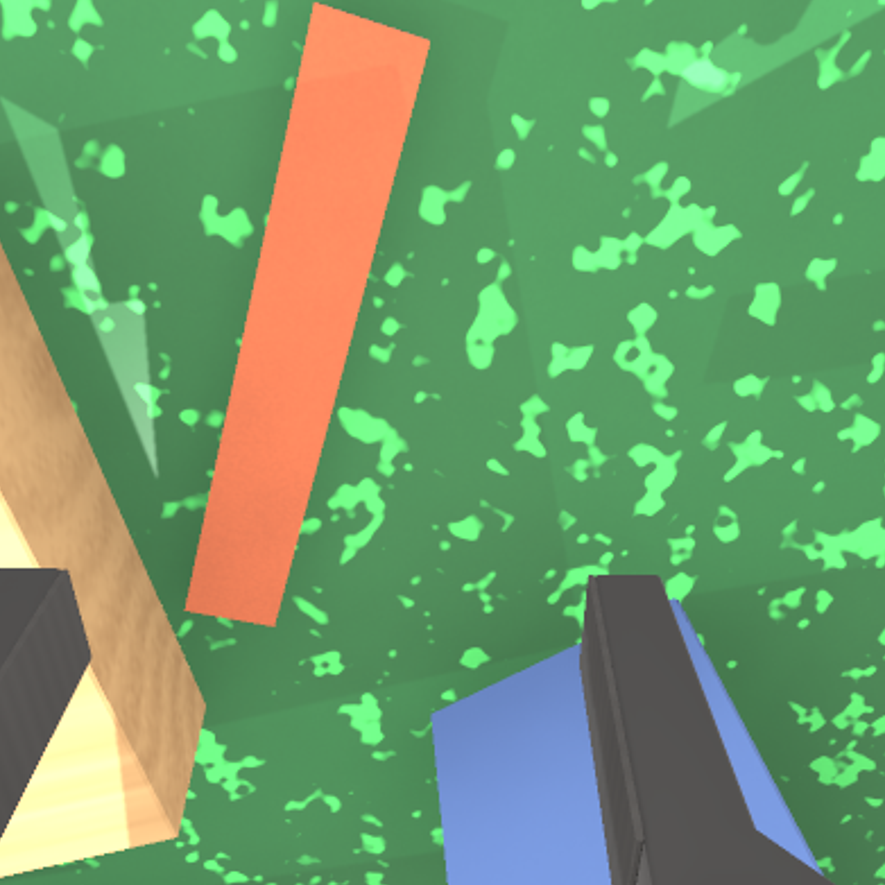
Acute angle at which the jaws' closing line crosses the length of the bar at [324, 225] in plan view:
73 deg
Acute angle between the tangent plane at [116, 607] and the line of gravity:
0 deg
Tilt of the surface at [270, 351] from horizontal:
0 deg
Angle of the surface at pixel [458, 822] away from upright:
0 deg
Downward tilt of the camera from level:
63 deg
